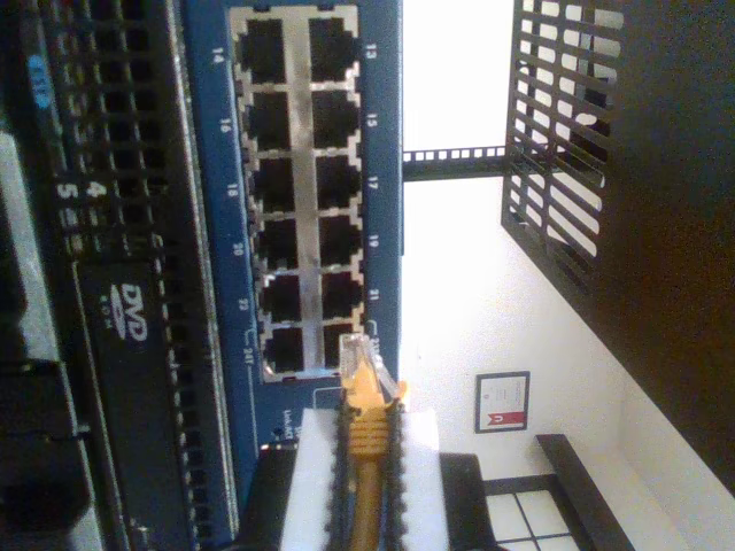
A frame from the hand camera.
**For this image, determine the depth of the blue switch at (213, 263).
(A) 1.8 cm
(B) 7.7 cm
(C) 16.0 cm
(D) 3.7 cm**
C

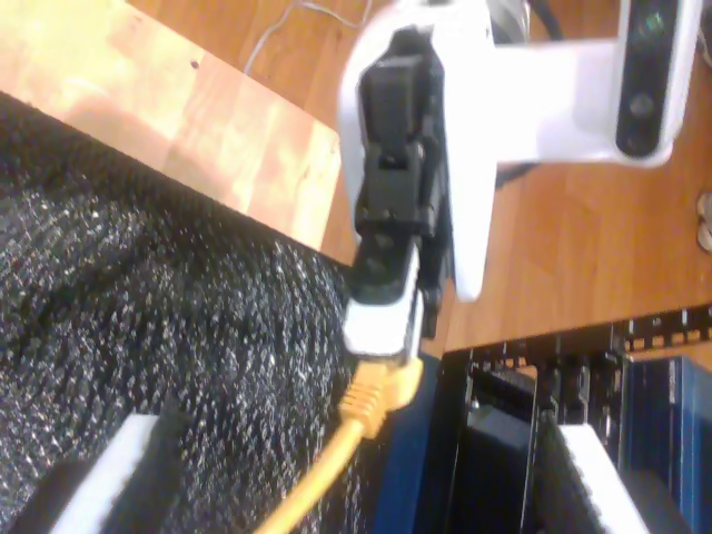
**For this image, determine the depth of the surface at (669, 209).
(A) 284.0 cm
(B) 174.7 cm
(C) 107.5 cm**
A

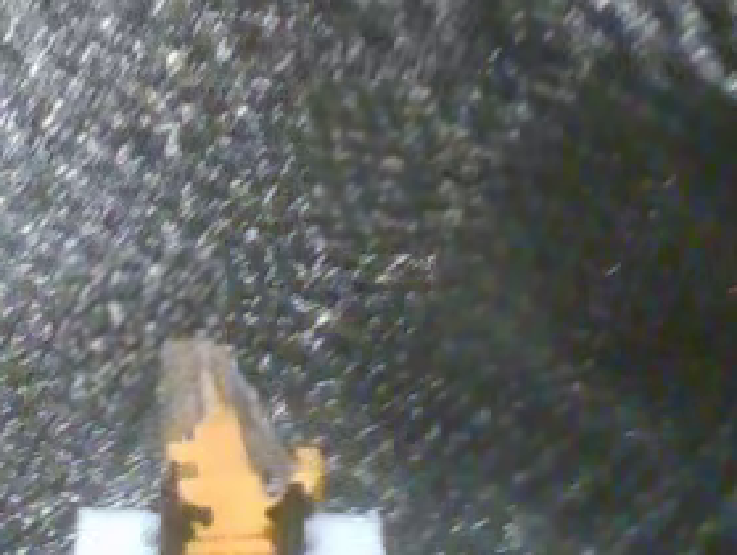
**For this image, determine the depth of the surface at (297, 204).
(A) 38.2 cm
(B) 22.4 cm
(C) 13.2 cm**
A

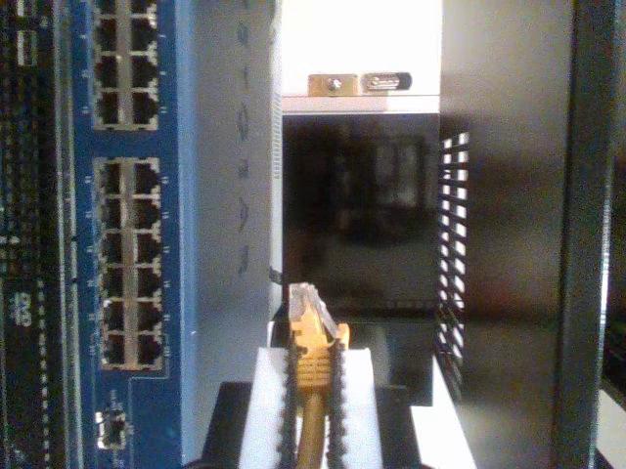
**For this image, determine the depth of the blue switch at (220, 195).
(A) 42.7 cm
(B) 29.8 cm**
B

